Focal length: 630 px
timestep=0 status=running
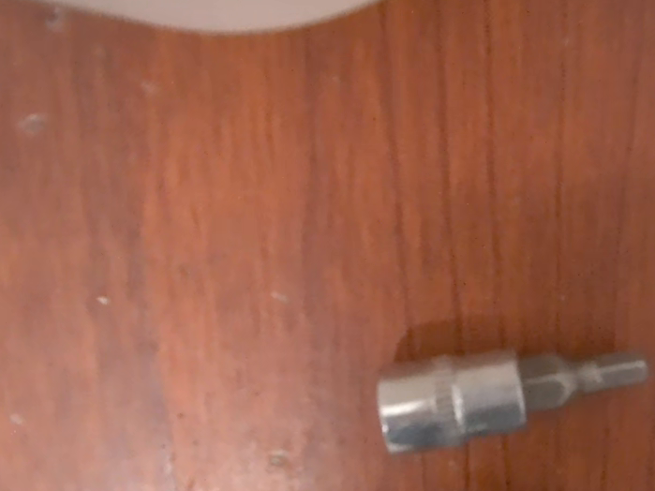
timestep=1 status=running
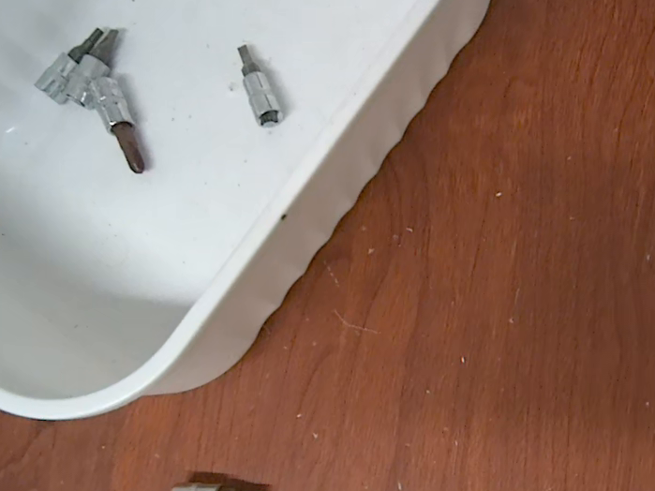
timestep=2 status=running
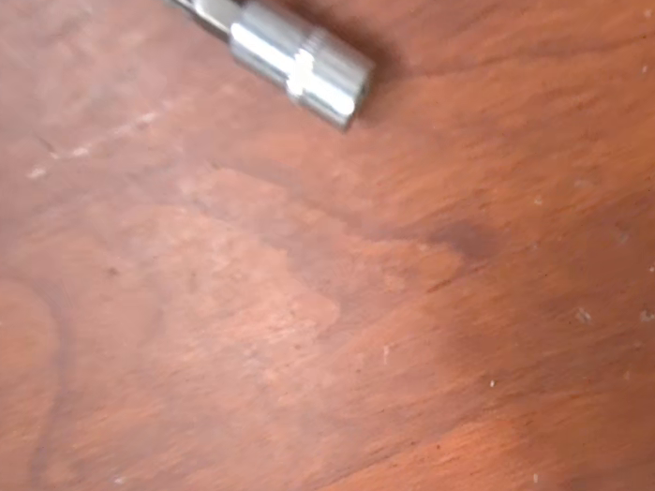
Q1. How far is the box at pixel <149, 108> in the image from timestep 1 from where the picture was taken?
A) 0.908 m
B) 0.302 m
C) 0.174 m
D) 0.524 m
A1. B

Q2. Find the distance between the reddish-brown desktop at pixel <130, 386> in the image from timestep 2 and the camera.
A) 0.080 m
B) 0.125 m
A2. B

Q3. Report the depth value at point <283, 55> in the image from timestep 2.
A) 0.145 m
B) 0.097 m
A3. B

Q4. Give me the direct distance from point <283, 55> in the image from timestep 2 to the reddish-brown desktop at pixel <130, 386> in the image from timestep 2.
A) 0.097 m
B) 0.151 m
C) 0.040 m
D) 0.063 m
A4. D

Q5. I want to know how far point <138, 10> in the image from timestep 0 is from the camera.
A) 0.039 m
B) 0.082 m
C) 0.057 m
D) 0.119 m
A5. B

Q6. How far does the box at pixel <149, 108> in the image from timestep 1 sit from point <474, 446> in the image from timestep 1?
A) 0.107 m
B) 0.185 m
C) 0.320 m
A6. B

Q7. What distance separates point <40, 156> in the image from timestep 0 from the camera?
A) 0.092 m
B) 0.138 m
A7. A

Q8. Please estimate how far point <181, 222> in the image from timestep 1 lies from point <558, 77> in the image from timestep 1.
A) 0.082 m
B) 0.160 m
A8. B

